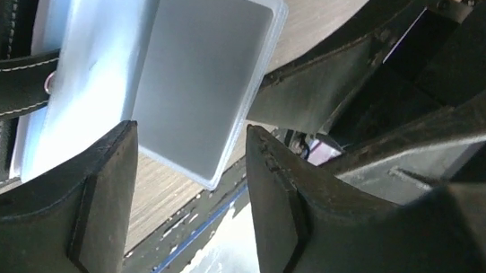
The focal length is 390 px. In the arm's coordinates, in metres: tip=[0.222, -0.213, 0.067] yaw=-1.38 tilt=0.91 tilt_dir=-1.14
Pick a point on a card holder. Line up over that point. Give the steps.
Card holder: pixel (4, 74)
Where the gripper would land: (117, 84)
Gap right in the image ≈ -0.043 m
Gap up in the image ≈ 0.034 m
Image right, in the arm's axes = (cos(yaw), sin(yaw)) = (cos(-1.38), sin(-1.38)) = (0.190, -0.982)
Image up, in the arm's axes = (-sin(yaw), cos(yaw)) = (0.982, 0.190)
Move = gap right × image right + gap up × image up = -0.043 × (0.190, -0.982) + 0.034 × (0.982, 0.190) = (0.025, 0.049) m
Goal = tip + move = (0.222, -0.213) + (0.025, 0.049) = (0.247, -0.164) m
Distance to move = √(0.025² + 0.049²) = 0.055 m
Lined up already (within 0.02 m)? 0.055 ≥ 0.02, so no
